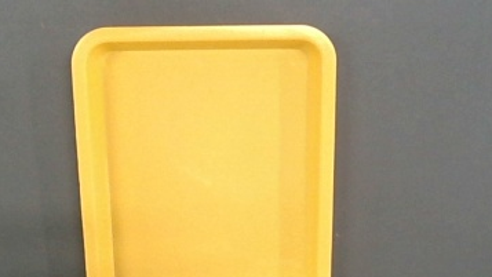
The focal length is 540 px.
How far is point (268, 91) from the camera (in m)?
0.57
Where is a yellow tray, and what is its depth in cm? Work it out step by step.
Location: (207, 120)
Edge pixels: (80, 181), (332, 181)
Size in pixels = 332 - 80 = 252 px
Real size ~ 26.4 cm
Depth = focal length * real size / size in pixels = 540 * 26.4 / 252 = 56.6 cm
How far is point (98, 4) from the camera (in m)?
0.55
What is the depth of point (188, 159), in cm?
57.9
